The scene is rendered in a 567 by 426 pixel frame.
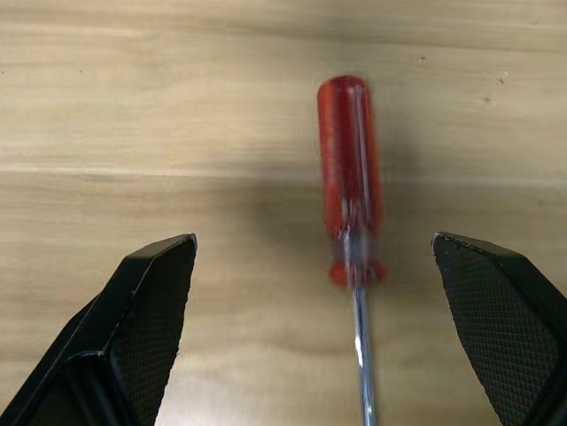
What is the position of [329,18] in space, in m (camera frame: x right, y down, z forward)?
(0.023, -0.096, 0.169)

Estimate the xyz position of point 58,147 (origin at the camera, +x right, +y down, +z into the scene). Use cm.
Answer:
(-9.7, -2.9, 15.1)

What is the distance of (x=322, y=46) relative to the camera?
0.539ft

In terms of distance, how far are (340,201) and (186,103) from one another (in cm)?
8.1

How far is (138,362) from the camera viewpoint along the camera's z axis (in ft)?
0.21

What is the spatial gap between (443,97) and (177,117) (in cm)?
12.3

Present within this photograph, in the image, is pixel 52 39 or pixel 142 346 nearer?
pixel 142 346

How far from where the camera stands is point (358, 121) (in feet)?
0.50

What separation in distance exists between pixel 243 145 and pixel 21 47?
11.2 cm

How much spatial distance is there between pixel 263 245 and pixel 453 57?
130mm

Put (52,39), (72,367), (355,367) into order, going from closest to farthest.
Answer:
(72,367) < (355,367) < (52,39)

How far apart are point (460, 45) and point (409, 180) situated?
0.08m

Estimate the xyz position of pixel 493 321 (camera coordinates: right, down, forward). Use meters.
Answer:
(0.045, 0.023, 0.073)

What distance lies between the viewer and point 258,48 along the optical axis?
0.536 feet

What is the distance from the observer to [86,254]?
0.469ft

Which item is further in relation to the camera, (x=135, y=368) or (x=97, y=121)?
(x=97, y=121)

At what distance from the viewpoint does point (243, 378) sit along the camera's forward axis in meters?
0.13

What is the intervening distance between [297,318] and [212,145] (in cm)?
8.1

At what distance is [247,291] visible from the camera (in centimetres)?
14.0

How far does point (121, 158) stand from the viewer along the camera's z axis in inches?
5.92

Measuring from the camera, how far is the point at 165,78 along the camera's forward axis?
6.23 inches

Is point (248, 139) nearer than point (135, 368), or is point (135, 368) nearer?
point (135, 368)

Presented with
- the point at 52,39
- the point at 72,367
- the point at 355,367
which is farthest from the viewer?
the point at 52,39
